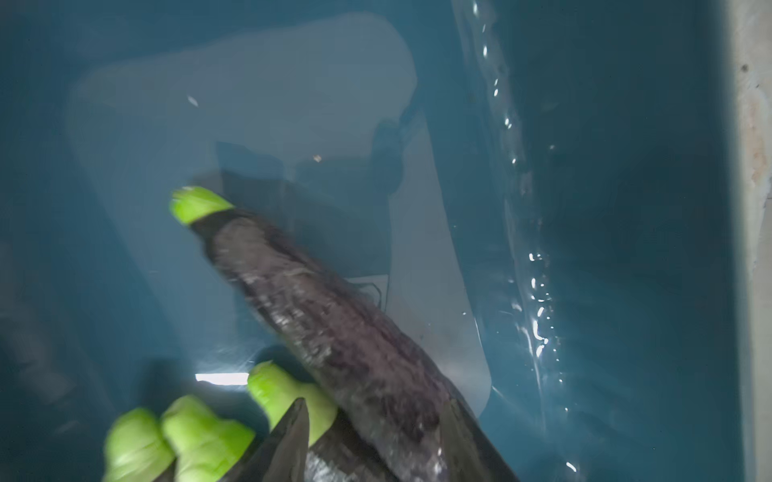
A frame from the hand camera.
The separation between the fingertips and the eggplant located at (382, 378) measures 1 centimetre.
